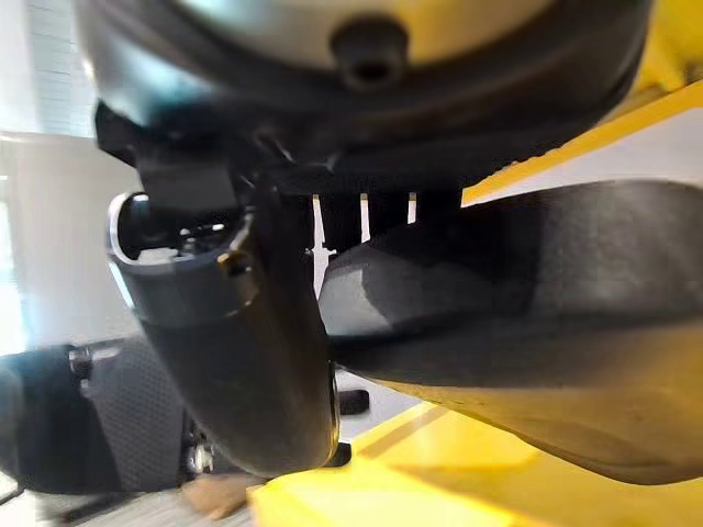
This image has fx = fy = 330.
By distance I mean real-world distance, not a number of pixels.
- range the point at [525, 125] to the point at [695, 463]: 11.6 centimeters.
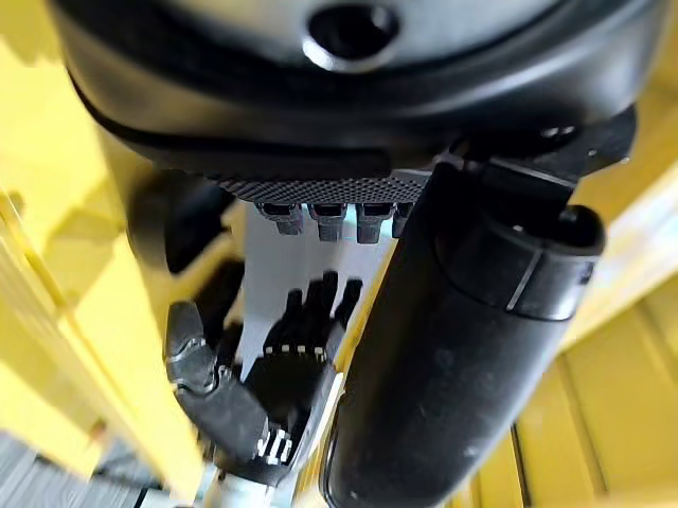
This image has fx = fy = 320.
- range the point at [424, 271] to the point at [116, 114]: 7.1 centimeters.
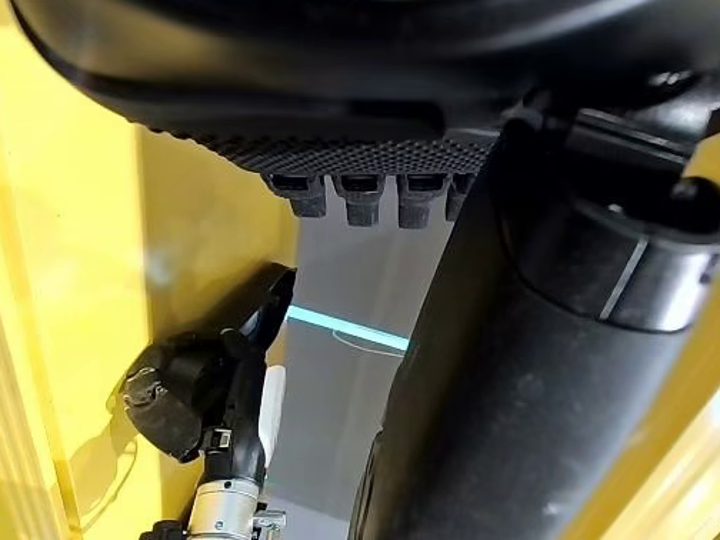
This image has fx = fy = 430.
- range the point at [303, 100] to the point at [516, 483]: 7.6 centimeters.
